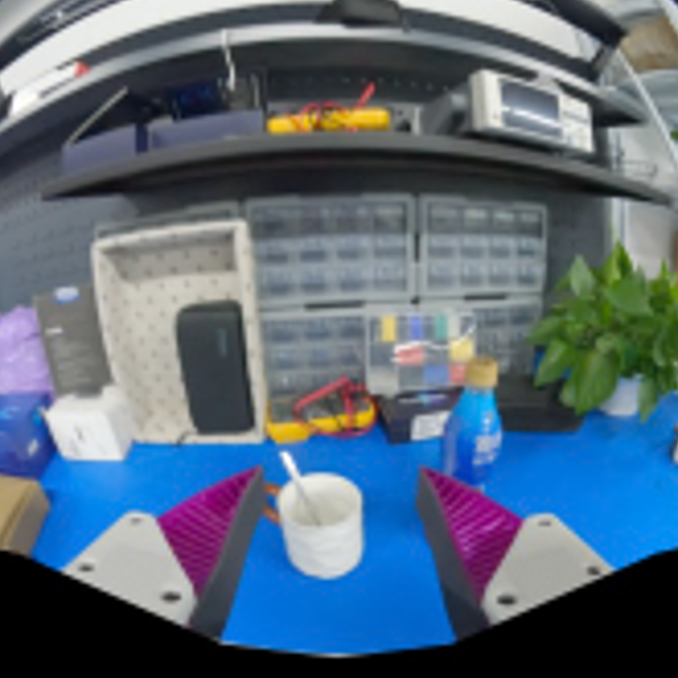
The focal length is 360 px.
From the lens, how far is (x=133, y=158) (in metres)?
0.368

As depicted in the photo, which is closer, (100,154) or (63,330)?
(100,154)

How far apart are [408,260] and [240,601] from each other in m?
0.561

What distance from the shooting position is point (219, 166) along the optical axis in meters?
0.495

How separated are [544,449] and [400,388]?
10.64 inches

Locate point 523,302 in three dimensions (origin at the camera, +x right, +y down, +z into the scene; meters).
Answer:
(0.371, -0.073, 0.651)

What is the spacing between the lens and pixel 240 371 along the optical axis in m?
0.528

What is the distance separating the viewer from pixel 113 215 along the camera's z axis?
65.0 cm

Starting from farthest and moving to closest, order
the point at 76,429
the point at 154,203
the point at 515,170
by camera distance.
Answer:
the point at 154,203 → the point at 515,170 → the point at 76,429

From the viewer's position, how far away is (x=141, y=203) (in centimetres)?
65.2

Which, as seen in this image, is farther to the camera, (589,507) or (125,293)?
(125,293)

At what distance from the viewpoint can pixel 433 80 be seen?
0.592m

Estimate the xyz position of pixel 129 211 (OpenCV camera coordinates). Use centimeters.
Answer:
(-46.0, -27.7, 65.3)

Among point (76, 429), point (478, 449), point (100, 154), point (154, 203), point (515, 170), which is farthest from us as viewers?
point (154, 203)

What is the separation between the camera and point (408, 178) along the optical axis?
2.249 feet

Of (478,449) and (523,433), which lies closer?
(478,449)

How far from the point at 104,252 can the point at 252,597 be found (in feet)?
1.694

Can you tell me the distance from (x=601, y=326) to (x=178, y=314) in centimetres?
67.0

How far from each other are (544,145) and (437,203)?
0.707 feet

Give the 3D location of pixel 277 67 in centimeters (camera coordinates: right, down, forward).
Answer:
(-11.8, -51.4, 52.9)

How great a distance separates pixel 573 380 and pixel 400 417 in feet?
0.917

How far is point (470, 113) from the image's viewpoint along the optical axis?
40.1cm

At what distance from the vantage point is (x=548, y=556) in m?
0.067
